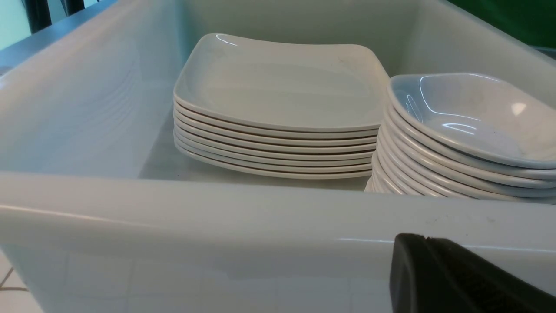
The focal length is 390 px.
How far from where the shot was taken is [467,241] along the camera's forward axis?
0.131m

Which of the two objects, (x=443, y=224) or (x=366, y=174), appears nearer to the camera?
(x=443, y=224)

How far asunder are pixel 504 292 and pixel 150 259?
0.356 ft

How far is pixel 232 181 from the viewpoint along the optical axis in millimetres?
385

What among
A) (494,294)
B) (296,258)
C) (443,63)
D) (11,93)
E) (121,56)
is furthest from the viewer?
(443,63)

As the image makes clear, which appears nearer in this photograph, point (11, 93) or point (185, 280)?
point (185, 280)

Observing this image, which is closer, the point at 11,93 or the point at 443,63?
the point at 11,93

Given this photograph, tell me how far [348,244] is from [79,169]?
0.214 metres

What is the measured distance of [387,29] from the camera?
22.45 inches

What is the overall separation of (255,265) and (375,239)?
0.135ft

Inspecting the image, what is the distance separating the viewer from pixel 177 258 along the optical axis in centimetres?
13.5

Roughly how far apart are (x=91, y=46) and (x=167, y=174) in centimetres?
14.1

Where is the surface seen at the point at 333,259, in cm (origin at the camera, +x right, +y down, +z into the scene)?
(1.8, 3.3, 13.0)

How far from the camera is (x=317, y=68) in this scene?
20.03 inches

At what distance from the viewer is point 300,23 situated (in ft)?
1.842

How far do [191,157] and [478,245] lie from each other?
0.326m

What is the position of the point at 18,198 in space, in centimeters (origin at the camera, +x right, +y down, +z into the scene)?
(-9.1, 1.3, 13.7)

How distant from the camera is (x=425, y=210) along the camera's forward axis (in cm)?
14.2

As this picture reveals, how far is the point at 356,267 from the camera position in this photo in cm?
13.1

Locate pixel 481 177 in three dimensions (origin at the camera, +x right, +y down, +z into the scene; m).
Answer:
(0.114, 0.009, 0.224)

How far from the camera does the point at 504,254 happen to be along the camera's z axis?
0.131m

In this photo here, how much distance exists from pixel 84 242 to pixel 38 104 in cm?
12.8

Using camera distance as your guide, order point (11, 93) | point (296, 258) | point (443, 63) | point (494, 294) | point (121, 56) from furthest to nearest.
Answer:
point (443, 63), point (121, 56), point (11, 93), point (296, 258), point (494, 294)
